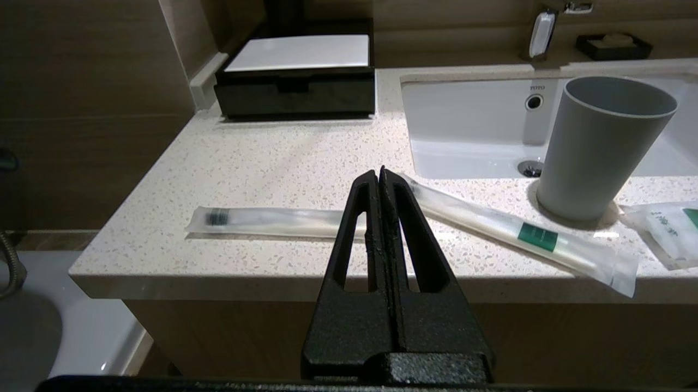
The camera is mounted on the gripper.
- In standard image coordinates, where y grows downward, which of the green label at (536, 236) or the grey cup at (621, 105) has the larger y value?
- The green label
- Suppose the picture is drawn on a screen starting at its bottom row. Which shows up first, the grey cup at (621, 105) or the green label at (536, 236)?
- The green label
